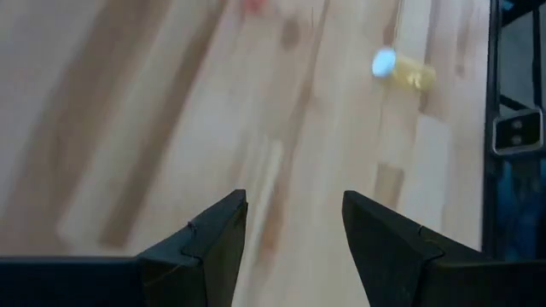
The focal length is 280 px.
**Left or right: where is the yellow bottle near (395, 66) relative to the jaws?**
My answer: right.

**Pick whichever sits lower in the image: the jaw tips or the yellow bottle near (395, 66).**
The jaw tips are lower in the image.

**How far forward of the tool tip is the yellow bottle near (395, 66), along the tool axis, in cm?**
Approx. 21.3 centimetres.

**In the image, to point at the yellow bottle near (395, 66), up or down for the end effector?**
In the picture, up.

